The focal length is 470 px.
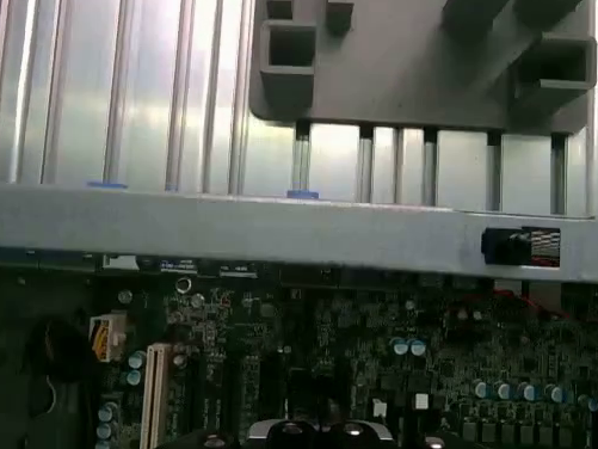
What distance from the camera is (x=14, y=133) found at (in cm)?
29.6

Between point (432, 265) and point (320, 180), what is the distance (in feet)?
0.595

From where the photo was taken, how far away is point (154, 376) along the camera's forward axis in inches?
9.83

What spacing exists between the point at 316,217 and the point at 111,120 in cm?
22.7

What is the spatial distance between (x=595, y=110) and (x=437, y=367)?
19.1 centimetres

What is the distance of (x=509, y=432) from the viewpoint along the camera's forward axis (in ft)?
0.827

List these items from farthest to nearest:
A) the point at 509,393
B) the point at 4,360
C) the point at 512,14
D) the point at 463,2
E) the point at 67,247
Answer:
1. the point at 512,14
2. the point at 463,2
3. the point at 509,393
4. the point at 4,360
5. the point at 67,247

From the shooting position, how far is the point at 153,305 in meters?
0.266

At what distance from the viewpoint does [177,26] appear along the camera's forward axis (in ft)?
1.007

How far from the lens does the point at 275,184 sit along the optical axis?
0.293 metres

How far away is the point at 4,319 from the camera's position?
0.185 meters

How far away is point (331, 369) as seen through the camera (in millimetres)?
260

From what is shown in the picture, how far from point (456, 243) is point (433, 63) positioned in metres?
0.213

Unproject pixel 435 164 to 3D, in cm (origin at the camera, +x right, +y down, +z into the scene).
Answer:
(8.5, -3.7, 29.6)

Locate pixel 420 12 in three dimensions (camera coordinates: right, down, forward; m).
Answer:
(0.077, -0.134, 0.303)

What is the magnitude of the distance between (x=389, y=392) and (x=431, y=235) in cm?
16.6

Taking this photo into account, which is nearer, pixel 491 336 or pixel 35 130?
pixel 491 336

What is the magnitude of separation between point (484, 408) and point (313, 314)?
0.108 meters

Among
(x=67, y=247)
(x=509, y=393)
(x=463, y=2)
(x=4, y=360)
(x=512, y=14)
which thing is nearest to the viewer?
(x=67, y=247)

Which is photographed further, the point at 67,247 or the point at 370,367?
the point at 370,367

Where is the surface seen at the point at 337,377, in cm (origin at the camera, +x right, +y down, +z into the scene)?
(2.1, 8.6, 25.9)

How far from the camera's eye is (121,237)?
11.8cm

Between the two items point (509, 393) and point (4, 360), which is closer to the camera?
point (4, 360)
